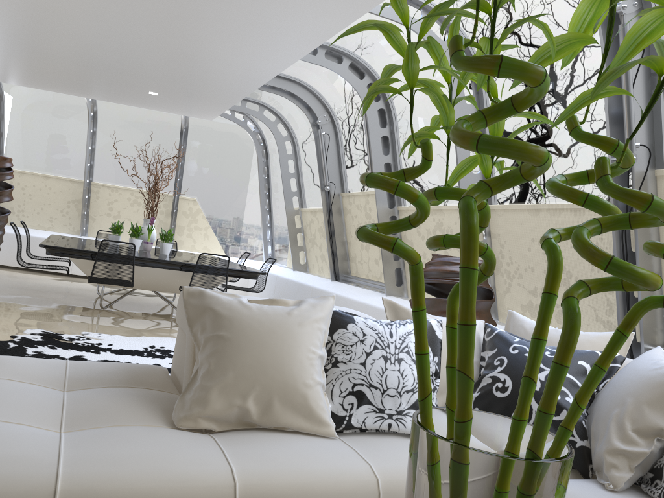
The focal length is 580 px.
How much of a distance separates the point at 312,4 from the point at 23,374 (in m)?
3.19

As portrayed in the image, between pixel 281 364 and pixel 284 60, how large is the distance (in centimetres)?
423

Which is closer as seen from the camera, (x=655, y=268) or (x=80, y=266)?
(x=655, y=268)

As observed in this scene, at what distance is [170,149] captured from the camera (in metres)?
10.4

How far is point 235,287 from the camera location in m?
7.80

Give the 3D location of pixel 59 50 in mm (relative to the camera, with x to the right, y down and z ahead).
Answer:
(-3042, -2217, 6415)

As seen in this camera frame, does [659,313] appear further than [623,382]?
Yes

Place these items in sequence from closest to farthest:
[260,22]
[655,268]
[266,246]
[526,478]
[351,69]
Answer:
[526,478] < [655,268] < [260,22] < [351,69] < [266,246]

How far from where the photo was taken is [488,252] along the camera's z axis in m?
0.80

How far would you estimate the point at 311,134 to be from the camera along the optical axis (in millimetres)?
8500

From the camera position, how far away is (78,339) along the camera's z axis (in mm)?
5177

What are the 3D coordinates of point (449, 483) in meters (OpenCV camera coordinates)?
(0.14, 0.27, 0.67)

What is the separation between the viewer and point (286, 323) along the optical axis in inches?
83.4

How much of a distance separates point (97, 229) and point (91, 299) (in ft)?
10.2

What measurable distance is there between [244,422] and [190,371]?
426 mm

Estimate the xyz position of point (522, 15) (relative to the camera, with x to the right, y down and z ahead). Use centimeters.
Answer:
(139, -171, 421)

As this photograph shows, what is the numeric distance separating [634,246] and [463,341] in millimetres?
3571

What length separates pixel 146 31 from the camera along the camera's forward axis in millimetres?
5349

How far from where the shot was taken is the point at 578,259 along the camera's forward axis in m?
4.18

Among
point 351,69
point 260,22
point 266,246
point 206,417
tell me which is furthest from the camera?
point 266,246

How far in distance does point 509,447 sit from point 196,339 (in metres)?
1.58

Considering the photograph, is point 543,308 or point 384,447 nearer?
point 543,308

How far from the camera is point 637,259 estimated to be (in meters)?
3.56
